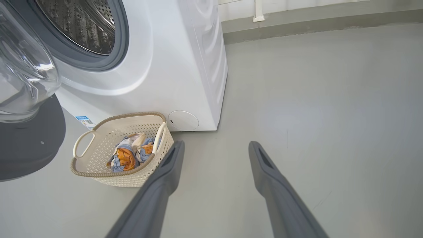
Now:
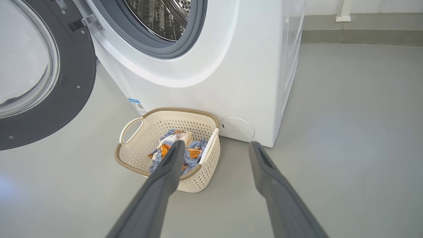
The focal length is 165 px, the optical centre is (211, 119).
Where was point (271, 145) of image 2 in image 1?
[215, 129]
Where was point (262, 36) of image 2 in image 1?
[174, 40]
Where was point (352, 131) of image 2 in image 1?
[272, 104]
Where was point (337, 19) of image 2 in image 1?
[254, 19]
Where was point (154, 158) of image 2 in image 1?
[112, 164]
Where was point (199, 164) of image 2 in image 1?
[151, 153]
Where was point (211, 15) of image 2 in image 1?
[134, 29]
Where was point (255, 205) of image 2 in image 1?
[208, 177]
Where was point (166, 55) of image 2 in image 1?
[102, 67]
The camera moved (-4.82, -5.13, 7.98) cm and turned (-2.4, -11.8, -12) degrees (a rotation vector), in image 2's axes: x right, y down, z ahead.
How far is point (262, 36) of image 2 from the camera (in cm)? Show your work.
Same point in image 1: (174, 40)
Lens distortion: small
Without the rotation = (174, 40) rotated by (2.4, 11.8, 12) degrees = (226, 30)
Parallax in x = 226 - 262 = -36 px
Pixels from centre = 226 - 211 = 15 px
Depth = (focal length * move right - pixels from centre * move ahead) / parallax = (165 * (-4.82) - 15 * 7.98) / (-36) = (-795.3 - 119.7) / (-36) = -915 / (-36) = 25.4 cm
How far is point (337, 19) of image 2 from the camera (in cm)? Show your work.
Same point in image 1: (254, 19)
Lens distortion: too large to triangulate
Depth ~ 76.7 cm
